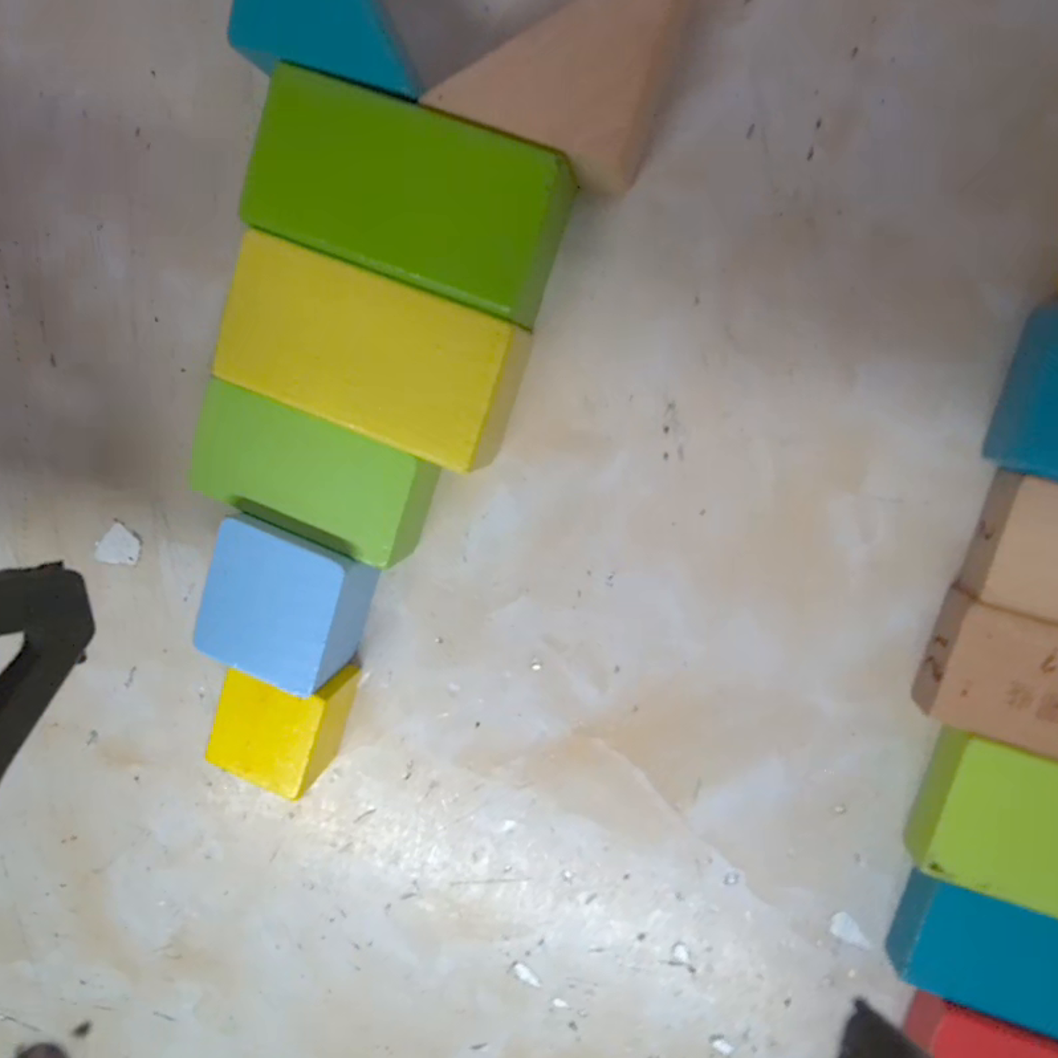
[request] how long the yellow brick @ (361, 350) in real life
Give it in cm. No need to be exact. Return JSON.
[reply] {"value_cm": 6}
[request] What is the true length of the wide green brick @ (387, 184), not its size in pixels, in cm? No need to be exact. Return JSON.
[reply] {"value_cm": 6}
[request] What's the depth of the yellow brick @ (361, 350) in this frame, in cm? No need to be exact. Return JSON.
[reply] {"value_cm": 18}
